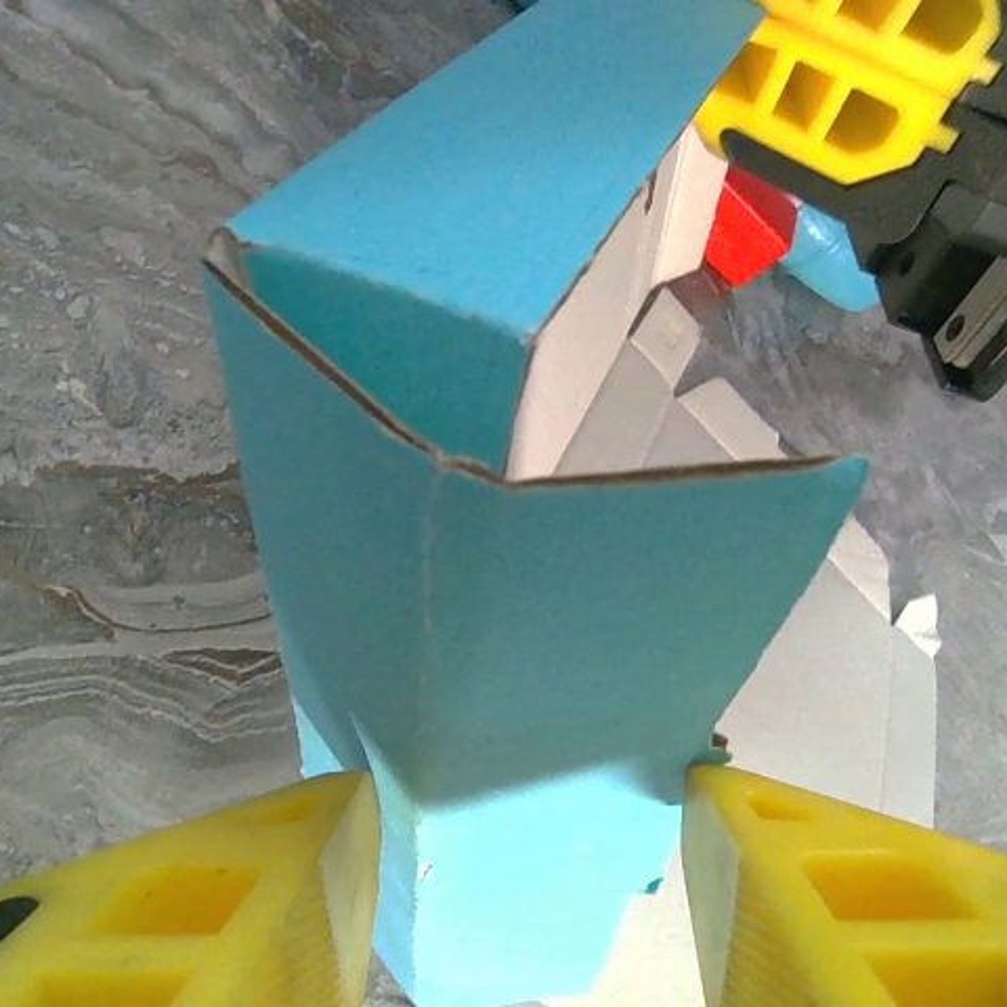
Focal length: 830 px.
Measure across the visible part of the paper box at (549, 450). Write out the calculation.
Actual size ≈ 10.7 cm
Endpoints: (467, 55), (641, 891)
Apparent size = √((641 - 467)² + (891 - 55)²) = 854 px
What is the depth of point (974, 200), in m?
0.14
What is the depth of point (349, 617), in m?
0.07
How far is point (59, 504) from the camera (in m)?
0.16
